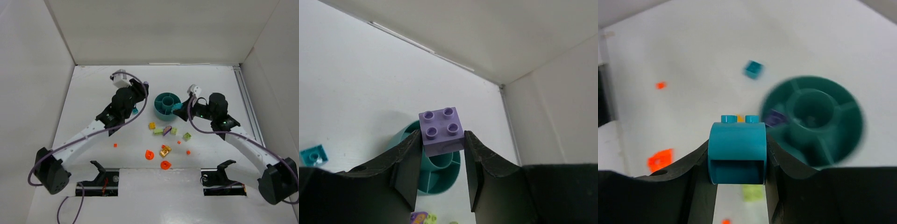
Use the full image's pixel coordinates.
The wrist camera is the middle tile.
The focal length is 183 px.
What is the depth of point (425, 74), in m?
0.568
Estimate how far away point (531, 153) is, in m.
0.770
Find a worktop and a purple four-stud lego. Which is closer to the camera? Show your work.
Worktop: pixel (355, 93), depth ~ 40.1 cm
Purple four-stud lego: pixel (441, 127), depth ~ 14.2 cm
Comparison: 14.2 < 40.1
Closer to the camera: purple four-stud lego
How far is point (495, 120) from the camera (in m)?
0.730
